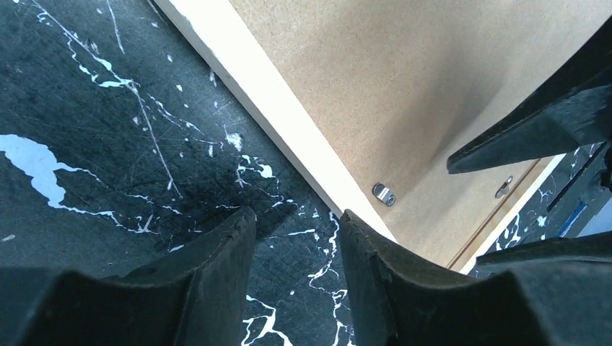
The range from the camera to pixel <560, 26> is 0.21 meters.
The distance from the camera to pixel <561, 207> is 0.37 meters.
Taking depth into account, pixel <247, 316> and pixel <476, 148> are 0.15 meters apart.
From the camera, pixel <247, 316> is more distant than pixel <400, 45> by 0.03 meters.
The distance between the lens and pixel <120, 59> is 0.10 meters.
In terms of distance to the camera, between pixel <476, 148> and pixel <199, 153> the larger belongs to pixel <476, 148>.
